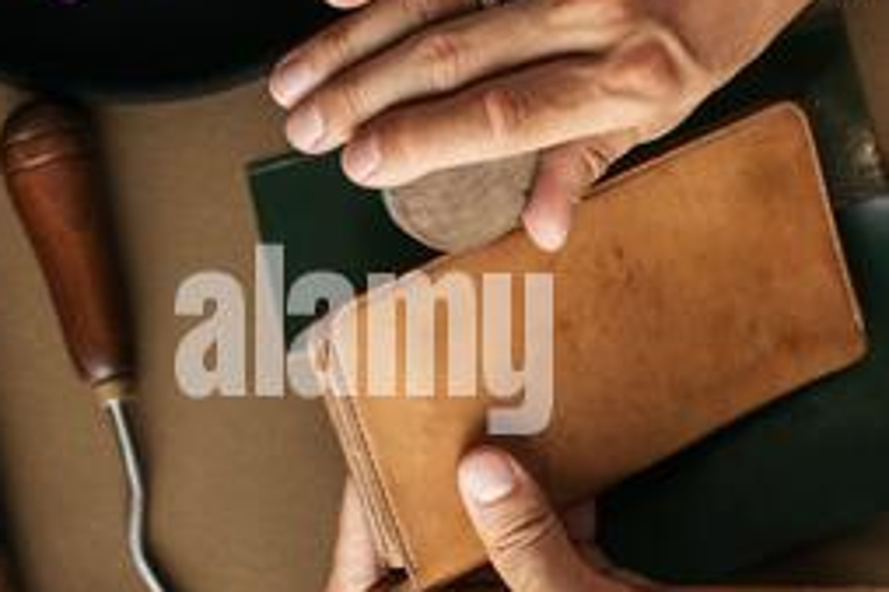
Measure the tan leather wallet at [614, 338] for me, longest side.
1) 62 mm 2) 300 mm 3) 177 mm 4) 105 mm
3)
